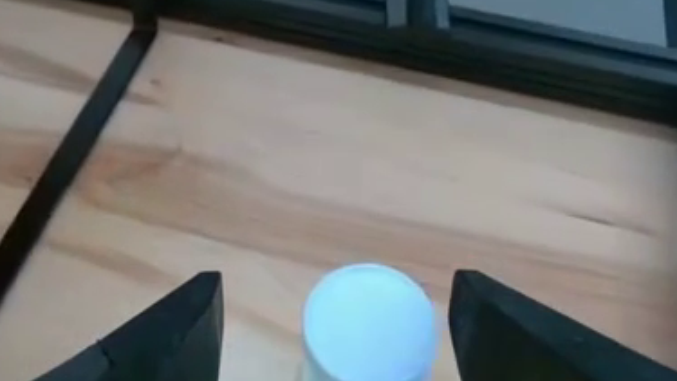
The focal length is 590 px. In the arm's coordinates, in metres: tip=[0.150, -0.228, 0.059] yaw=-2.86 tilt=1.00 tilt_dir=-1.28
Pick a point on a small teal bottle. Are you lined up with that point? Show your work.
Small teal bottle: pixel (363, 349)
Where the gripper would land if it went straight down: (338, 312)
Offset right in the picture ≈ 0.004 m
Offset up in the picture ≈ -0.007 m
Picture right, in the arm's axes = (cos(yaw), sin(yaw)) = (cos(-2.86), sin(-2.86)) = (-0.961, -0.278)
Picture up, in the arm's axes = (-sin(yaw), cos(yaw)) = (0.278, -0.961)
Move = offset right × picture right + offset up × picture up = 0.004 × (-0.961, -0.278) + (-0.007) × (0.278, -0.961) = (-0.006, 0.006) m
Goal = tip + move = (0.150, -0.228) + (-0.006, 0.006) = (0.144, -0.222) m
Length of the move = √((-0.006)² + 0.006²) = 0.008 m
Lined up (within 0.02 m)? 0.008 < 0.02, so yes
